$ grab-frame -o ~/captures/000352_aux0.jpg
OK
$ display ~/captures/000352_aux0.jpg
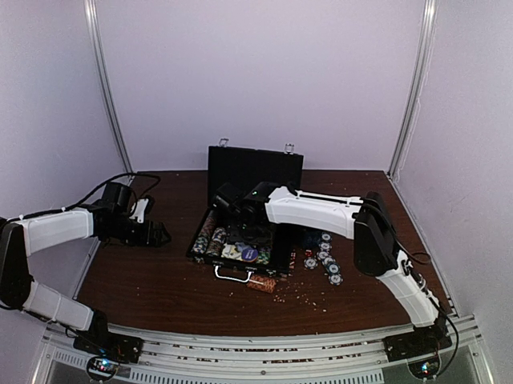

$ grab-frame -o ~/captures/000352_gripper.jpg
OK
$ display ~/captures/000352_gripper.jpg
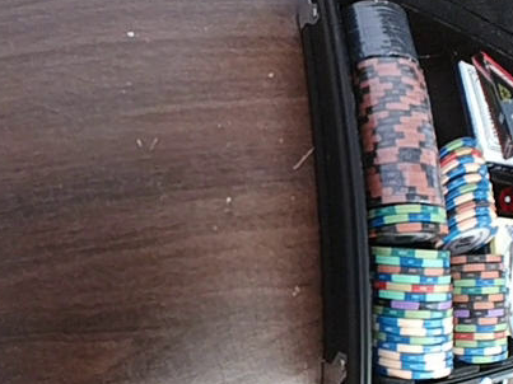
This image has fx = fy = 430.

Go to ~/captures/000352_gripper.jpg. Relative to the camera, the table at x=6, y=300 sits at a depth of 13.8 centimetres.
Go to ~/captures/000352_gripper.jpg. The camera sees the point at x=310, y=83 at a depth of 21.2 centimetres.
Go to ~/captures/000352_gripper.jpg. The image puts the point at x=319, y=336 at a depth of 18.4 centimetres.
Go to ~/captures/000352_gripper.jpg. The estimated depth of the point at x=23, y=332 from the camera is 13.7 centimetres.
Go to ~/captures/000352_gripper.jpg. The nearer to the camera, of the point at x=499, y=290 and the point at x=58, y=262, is the point at x=58, y=262.
